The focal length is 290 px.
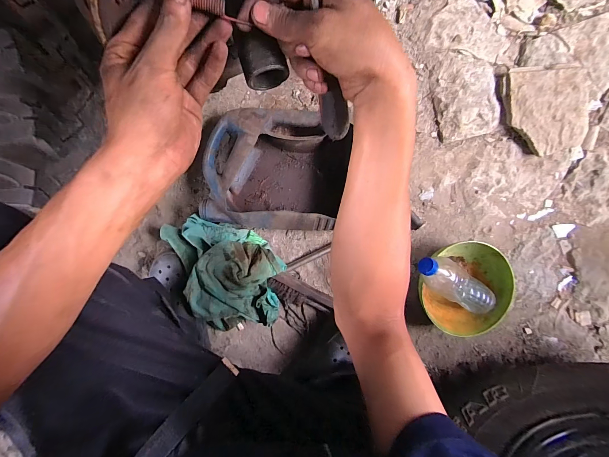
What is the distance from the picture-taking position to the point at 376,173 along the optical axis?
268 mm

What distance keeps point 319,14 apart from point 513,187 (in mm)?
643

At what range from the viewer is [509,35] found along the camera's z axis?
646 millimetres

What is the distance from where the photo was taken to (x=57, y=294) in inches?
8.56

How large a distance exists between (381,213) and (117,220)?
0.731 ft

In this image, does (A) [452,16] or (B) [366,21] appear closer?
(B) [366,21]

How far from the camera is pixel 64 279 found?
8.52 inches

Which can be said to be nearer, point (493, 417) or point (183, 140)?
point (183, 140)

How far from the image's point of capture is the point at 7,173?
1.395 ft

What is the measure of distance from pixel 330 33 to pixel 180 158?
0.15m

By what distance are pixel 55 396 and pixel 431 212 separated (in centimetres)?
67.5

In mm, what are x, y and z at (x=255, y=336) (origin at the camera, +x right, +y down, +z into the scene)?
(-111, 247, 661)

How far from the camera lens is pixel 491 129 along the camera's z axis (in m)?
0.64

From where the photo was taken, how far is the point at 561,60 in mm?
626

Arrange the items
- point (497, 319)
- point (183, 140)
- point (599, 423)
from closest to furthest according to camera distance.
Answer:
point (183, 140), point (599, 423), point (497, 319)

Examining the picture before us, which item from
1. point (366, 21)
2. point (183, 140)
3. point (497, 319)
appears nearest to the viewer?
point (366, 21)

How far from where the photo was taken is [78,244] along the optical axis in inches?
8.36

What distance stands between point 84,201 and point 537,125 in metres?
0.79

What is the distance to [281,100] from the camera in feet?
2.11

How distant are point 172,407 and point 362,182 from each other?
1.151 feet

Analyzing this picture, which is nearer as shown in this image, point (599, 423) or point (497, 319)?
point (599, 423)

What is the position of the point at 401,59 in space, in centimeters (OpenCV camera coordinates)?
(7.3, -12.7, 21.7)

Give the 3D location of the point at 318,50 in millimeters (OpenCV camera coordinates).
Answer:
(10, -132, 215)
